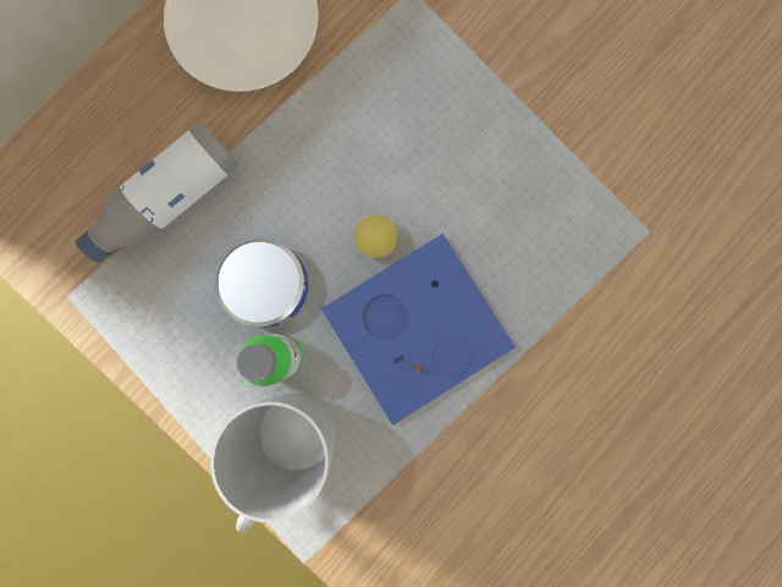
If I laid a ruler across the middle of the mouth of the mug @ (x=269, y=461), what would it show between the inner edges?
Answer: 3.4 in
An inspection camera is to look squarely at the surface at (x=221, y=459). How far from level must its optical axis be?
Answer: 1°
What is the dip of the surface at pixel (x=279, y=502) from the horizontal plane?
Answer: 88°
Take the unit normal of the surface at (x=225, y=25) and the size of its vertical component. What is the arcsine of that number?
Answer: 90°
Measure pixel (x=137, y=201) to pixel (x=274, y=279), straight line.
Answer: 5.7 in
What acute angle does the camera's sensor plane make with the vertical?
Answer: 86°
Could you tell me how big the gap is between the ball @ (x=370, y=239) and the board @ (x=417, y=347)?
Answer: 0.4 in
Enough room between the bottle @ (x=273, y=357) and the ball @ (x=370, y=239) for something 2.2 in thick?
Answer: Yes
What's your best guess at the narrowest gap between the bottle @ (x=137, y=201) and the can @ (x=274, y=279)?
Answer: 2.5 in
